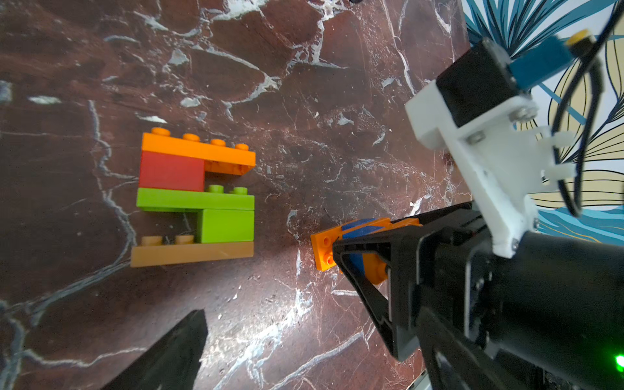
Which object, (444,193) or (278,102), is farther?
(444,193)

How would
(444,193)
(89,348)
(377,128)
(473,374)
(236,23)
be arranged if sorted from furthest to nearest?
(444,193)
(377,128)
(236,23)
(89,348)
(473,374)

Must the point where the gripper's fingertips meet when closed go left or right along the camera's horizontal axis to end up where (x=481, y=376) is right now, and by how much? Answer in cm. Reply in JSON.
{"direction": "right", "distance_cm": 4.8}

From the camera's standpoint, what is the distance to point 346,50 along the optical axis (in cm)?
26.9

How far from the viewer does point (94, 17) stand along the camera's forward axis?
13.8 cm

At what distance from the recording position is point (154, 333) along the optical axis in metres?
0.137

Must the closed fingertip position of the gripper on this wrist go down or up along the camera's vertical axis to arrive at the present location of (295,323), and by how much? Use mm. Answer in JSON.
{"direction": "down", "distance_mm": 55}

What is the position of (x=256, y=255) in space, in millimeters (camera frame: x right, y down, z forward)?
(-44, 46, 178)

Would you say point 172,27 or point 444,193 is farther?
point 444,193

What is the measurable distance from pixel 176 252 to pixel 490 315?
0.162 m

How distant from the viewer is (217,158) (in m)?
0.140

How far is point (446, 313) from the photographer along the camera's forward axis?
0.315 ft

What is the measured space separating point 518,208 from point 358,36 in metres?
0.271

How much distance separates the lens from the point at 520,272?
96 mm

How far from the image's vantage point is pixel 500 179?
0.108 metres

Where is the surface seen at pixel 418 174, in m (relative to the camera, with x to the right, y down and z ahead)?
(0.161, -0.028, 0.326)

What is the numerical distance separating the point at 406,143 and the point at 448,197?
0.433 ft

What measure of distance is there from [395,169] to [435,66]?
244 millimetres

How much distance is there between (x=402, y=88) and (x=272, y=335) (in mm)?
344

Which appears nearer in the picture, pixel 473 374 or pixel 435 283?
pixel 473 374

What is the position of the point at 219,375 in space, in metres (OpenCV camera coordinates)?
(-0.064, 0.120, 0.153)

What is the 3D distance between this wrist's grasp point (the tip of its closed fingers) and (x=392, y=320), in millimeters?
48

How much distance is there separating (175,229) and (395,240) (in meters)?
0.140

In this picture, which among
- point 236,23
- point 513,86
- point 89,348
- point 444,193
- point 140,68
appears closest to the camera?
point 513,86

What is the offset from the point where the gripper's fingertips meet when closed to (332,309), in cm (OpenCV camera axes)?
(2.1, 5.5, 11.8)

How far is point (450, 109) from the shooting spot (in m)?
0.111

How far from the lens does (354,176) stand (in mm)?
251
